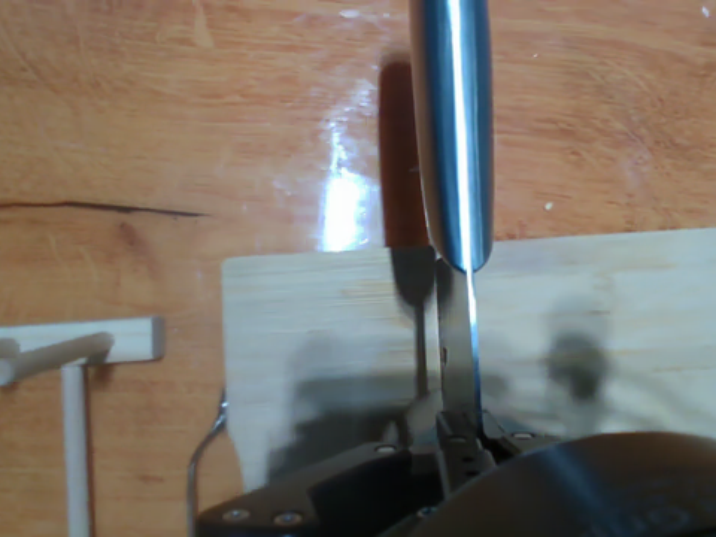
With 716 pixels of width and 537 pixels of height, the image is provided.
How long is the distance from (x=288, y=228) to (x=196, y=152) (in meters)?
0.058

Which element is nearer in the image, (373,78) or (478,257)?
(478,257)

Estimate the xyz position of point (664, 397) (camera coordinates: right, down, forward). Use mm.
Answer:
(139, 59, 309)

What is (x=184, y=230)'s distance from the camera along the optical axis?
1.068 ft

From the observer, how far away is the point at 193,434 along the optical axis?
32.1 cm

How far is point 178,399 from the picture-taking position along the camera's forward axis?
32.1cm

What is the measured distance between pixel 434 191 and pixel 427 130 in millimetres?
16

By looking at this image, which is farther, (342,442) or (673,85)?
(673,85)

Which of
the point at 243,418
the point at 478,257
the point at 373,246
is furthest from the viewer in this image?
the point at 373,246

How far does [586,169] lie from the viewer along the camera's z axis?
1.080ft

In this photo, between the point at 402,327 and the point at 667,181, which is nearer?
the point at 402,327

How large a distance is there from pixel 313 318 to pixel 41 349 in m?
0.116

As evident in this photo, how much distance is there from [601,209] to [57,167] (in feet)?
0.866

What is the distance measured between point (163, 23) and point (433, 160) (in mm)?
210

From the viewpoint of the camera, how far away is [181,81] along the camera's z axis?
12.94 inches

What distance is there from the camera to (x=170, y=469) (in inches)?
12.59

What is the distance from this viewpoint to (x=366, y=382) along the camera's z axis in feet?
1.010

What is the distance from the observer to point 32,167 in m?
0.326

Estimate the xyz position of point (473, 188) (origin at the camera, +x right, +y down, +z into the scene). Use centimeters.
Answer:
(3.0, -2.1, 17.7)

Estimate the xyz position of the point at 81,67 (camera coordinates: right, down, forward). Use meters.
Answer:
(-0.135, -0.098, 0.328)

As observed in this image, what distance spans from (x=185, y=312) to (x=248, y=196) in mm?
64

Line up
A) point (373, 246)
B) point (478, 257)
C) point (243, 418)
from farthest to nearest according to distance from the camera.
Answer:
1. point (373, 246)
2. point (243, 418)
3. point (478, 257)

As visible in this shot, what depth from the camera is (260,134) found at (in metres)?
0.328
